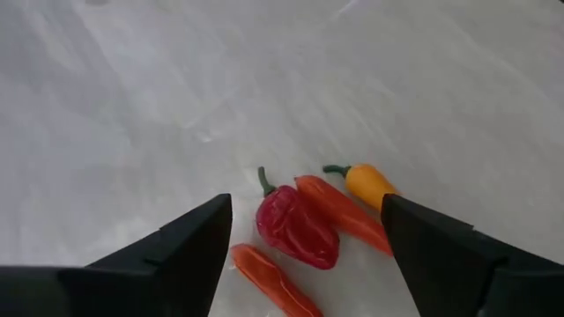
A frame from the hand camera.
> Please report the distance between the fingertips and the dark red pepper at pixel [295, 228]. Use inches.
0.4
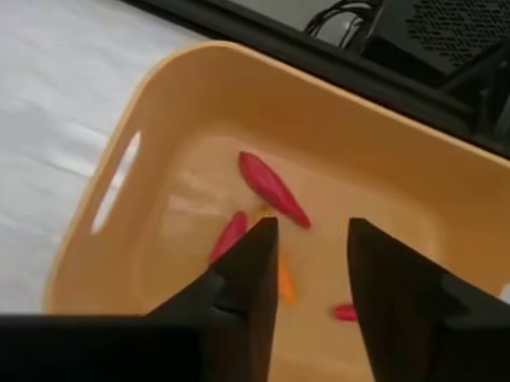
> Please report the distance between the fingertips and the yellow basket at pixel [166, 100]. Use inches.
4.2
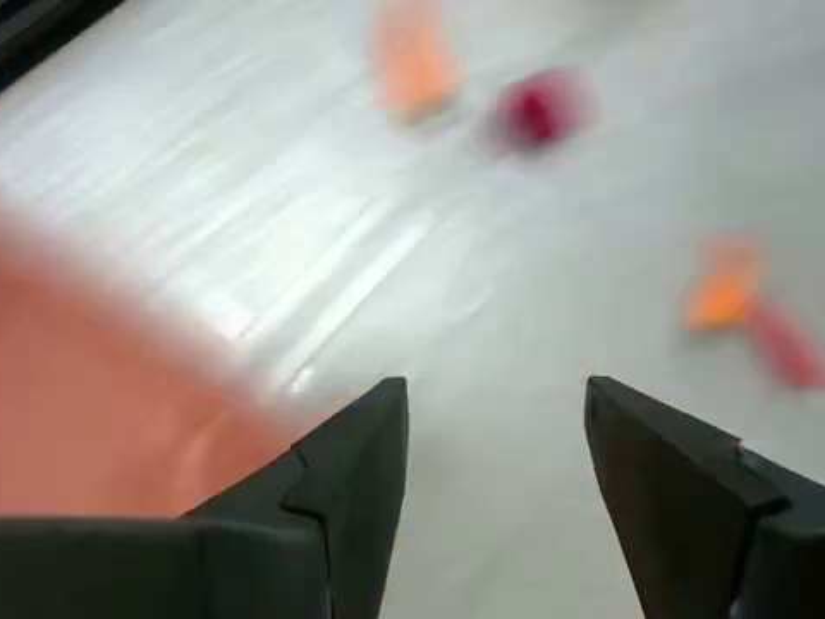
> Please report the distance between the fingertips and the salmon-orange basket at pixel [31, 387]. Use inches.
7.9
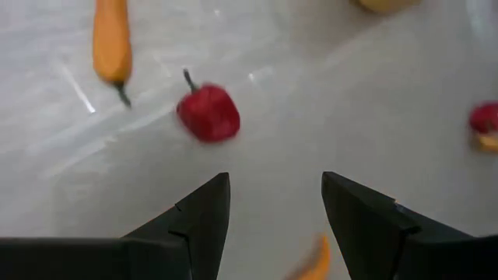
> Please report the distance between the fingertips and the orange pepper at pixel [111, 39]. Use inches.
4.1
